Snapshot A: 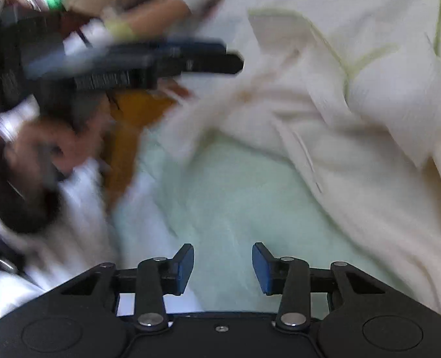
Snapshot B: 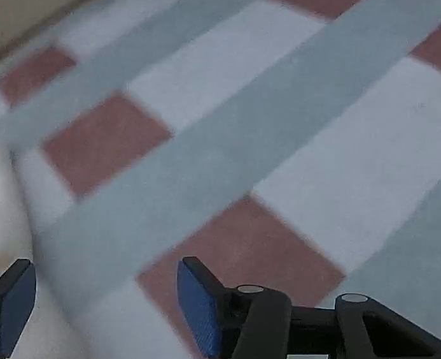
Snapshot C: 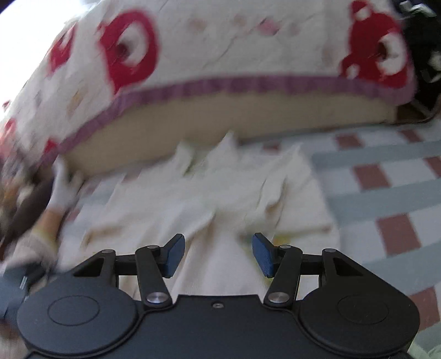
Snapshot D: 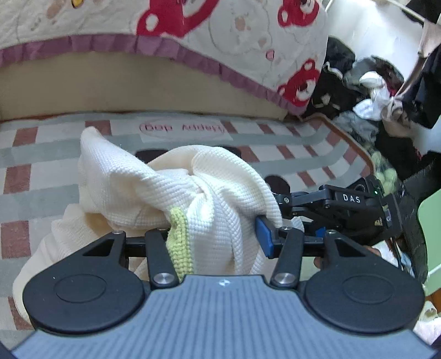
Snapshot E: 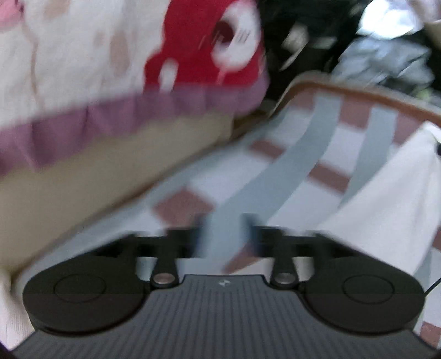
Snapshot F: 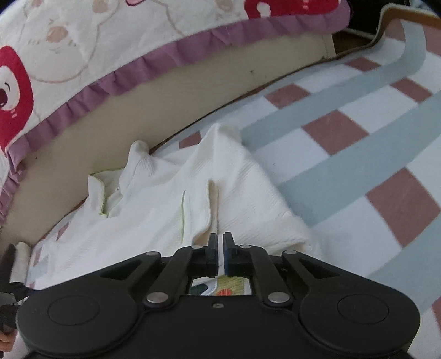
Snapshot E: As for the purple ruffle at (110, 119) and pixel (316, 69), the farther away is pixel (316, 69).
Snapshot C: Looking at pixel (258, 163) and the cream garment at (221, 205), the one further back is pixel (258, 163).
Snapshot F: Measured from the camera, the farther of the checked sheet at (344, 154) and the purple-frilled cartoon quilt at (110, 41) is the purple-frilled cartoon quilt.
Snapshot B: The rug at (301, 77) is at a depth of 11 inches.
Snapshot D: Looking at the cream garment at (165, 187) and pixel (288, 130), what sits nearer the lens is the cream garment at (165, 187).
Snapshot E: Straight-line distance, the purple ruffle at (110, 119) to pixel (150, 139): 3 inches.
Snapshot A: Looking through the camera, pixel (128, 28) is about 14 inches away.
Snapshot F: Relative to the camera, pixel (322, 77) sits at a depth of 12 inches.
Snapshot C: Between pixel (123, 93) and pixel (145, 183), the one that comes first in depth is pixel (123, 93).
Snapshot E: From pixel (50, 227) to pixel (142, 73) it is 9 inches.
